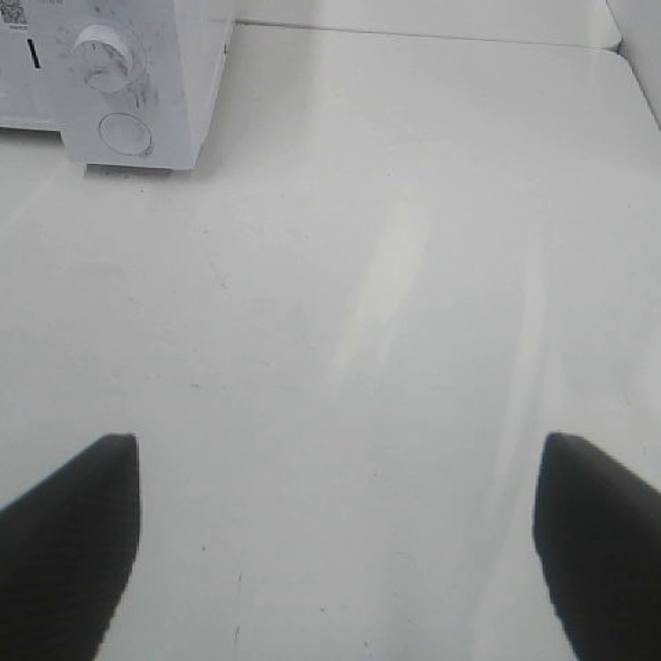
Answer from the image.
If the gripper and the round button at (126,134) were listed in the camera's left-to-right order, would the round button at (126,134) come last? No
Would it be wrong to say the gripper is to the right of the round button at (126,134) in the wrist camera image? No
